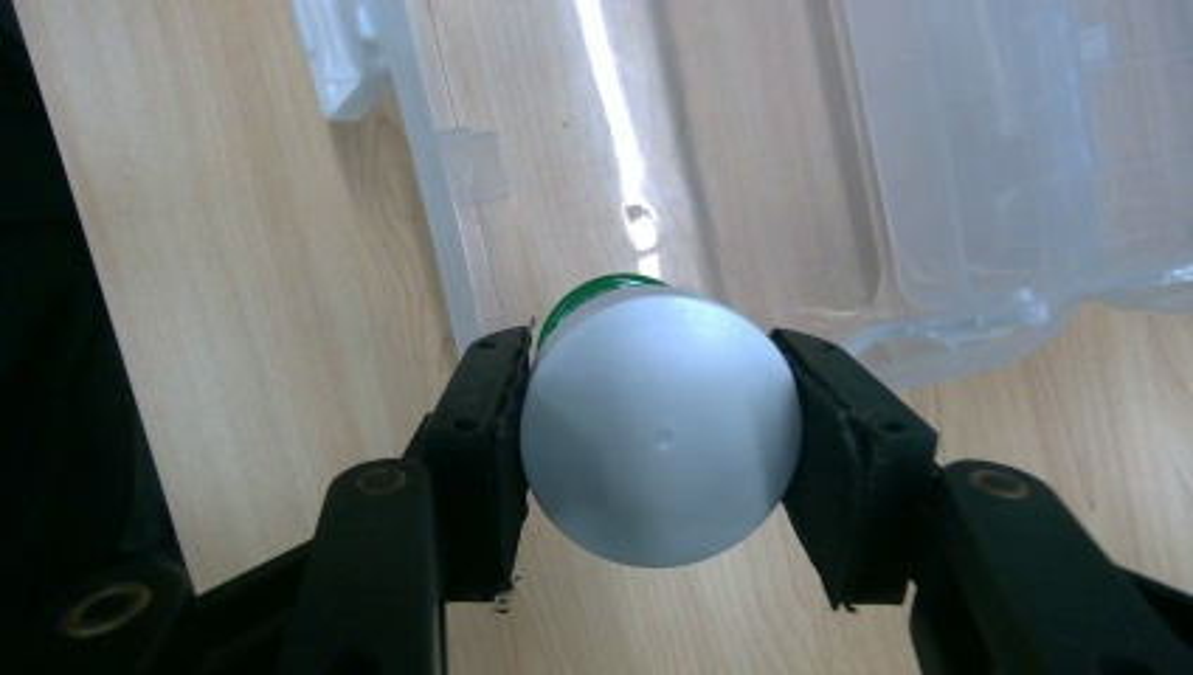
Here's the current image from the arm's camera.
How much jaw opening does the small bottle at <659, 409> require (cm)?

about 3.9 centimetres

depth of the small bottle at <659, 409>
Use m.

about 0.083 metres

